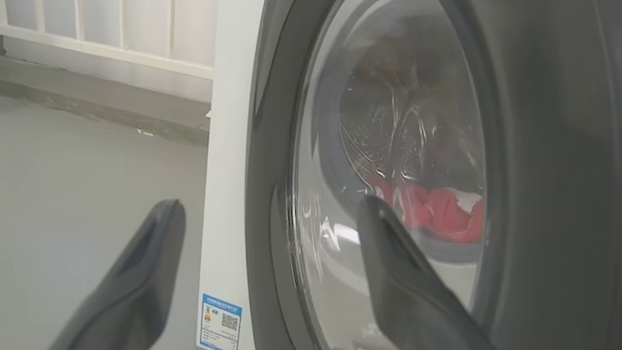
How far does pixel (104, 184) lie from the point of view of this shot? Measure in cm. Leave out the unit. 118.2
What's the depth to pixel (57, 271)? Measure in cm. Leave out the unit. 85.4
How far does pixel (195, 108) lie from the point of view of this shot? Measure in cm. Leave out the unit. 152.0
